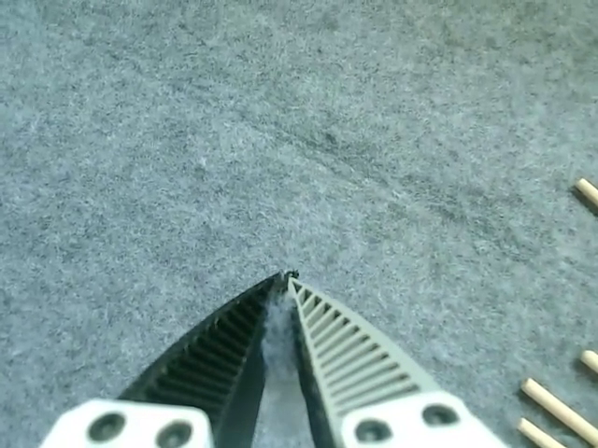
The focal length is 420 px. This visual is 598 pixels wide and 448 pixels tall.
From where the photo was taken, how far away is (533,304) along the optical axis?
0.555 ft

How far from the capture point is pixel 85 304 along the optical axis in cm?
18.0

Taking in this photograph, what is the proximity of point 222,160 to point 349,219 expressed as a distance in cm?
6.5

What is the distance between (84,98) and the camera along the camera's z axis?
0.688ft

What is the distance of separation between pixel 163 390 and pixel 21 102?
19.4cm

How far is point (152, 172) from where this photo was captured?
0.196 m

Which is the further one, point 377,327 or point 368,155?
point 368,155

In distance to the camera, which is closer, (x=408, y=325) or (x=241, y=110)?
(x=408, y=325)

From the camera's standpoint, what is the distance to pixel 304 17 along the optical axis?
0.216 m

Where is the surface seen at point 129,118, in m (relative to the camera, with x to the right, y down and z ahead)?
(-0.082, -0.051, 0.205)

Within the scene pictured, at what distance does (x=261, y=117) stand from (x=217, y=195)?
0.044 metres

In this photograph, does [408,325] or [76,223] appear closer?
[408,325]

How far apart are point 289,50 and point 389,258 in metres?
0.114

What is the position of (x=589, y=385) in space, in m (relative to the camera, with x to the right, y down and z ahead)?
(0.110, 0.061, 0.160)

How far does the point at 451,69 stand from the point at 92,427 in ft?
0.658

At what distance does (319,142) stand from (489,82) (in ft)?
0.278

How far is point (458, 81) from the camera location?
199 millimetres

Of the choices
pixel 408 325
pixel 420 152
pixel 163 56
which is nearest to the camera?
pixel 408 325

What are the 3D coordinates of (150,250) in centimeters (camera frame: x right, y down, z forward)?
(-6.4, 1.2, 18.5)

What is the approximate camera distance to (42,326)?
0.584 feet

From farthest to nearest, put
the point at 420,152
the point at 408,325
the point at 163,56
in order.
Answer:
1. the point at 163,56
2. the point at 420,152
3. the point at 408,325

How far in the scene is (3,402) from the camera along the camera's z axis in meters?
0.170

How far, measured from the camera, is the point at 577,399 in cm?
15.8
